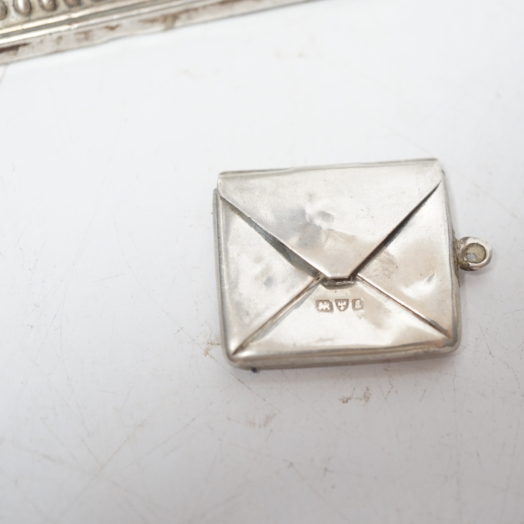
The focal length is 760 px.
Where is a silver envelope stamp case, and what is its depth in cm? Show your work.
Position in the image: (339, 263)
Edges: (216, 270), (490, 256)
Span in pixels = sqrt((490 - 216)^2 + (270 - 256)^2) = 274 px
Real span: about 3.2 cm
Depth = focal length * real span / span in pixels = 760 * 3.2 / 274 = 8.9 cm
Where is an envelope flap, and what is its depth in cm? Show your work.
Position in the image: (333, 207)
Edges: (222, 197), (433, 189)
Span in pixels = sqrt((433 - 222)^2 + (197 - 189)^2) = 211 px
Real span: about 2.5 cm
Depth = focal length * real span / span in pixels = 760 * 2.5 / 211 = 9.0 cm
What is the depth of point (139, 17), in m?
0.100
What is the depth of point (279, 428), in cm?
9.0
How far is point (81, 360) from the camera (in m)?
0.092
